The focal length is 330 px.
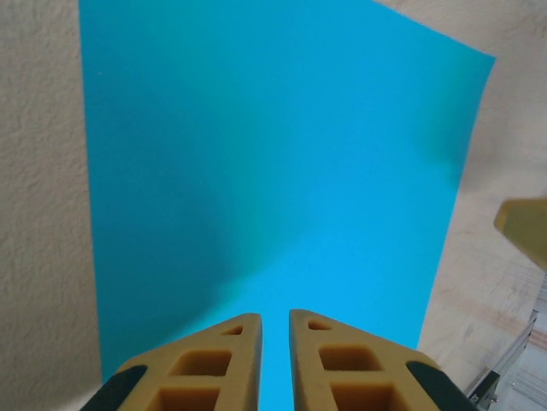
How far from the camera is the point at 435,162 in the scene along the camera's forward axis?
0.17 metres

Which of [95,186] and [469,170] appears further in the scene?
[469,170]

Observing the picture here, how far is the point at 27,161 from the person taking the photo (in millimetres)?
62

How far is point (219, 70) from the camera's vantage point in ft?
0.27

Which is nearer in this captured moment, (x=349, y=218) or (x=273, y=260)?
(x=273, y=260)

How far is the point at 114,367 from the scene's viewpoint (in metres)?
0.09

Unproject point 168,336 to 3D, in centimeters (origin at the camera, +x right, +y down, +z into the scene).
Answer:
(-2.9, 3.8, 9.5)

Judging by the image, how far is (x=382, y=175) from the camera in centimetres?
14.1

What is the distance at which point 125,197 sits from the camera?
0.246ft

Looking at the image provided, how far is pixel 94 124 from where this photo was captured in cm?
6.7

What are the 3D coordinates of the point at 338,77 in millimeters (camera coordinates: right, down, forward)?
(22, -41, 107)

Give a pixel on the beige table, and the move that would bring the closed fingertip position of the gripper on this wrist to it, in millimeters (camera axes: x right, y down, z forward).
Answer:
(42,215), offset (-46, -32, -28)

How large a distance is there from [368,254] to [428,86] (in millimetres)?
78

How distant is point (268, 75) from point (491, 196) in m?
0.22

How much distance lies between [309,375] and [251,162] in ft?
0.19

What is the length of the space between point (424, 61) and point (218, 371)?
0.447 feet

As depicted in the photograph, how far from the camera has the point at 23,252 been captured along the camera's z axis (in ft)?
0.21
